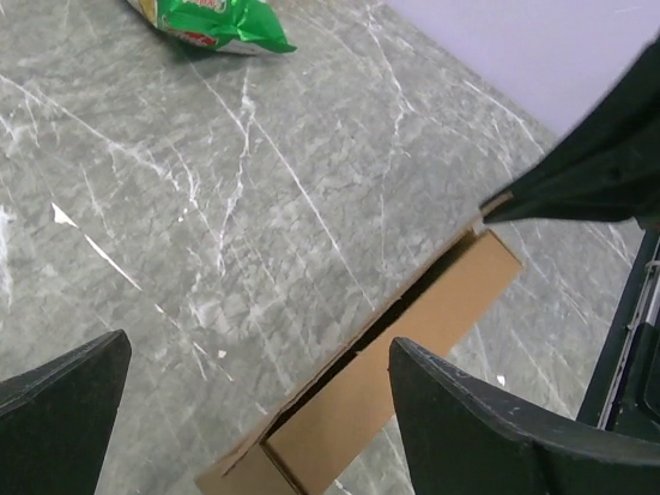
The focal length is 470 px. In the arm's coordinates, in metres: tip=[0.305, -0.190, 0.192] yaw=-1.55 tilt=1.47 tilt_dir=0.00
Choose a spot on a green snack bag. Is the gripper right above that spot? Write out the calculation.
Green snack bag: at (237, 26)
Going straight down, the gripper lands at: (188, 469)
Gap right in the picture: about -0.007 m, after correcting for the viewing angle (in raw pixels, the point is right of the landing spot)
Gap up in the picture: about 0.411 m
Picture right, in the arm's axes = (cos(yaw), sin(yaw)) = (cos(-1.55), sin(-1.55)) = (0.021, -1.000)
Picture up, in the arm's axes = (-sin(yaw), cos(yaw)) = (1.000, 0.021)
Move = gap right * picture right + gap up * picture up = -0.007 * (0.021, -1.000) + 0.411 * (1.000, 0.021) = (0.411, 0.016) m
New position = tip + move = (0.305, -0.190) + (0.411, 0.016) = (0.716, -0.174) m
Distance to move = sqrt(0.411^2 + 0.016^2) = 0.411 m
Lined up (within 0.02 m)? 0.411 >= 0.02, so no
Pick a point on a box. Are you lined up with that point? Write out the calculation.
Box: at (291, 458)
Going straight down, the gripper lands at: (188, 469)
Gap right in the picture: about 0.027 m
Gap up in the picture: about -0.022 m, after correcting for the viewing angle (in raw pixels, the point is above the landing spot)
Picture right, in the arm's axes = (cos(yaw), sin(yaw)) = (cos(-1.55), sin(-1.55)) = (0.021, -1.000)
Picture up, in the arm's axes = (-sin(yaw), cos(yaw)) = (1.000, 0.021)
Move = gap right * picture right + gap up * picture up = 0.027 * (0.021, -1.000) + (-0.022) * (1.000, 0.021) = (-0.021, -0.027) m
New position = tip + move = (0.305, -0.190) + (-0.021, -0.027) = (0.284, -0.217) m
Distance to move = sqrt((-0.021)^2 + (-0.027)^2) = 0.034 m
Lined up (within 0.02 m)? 0.034 >= 0.02, so no
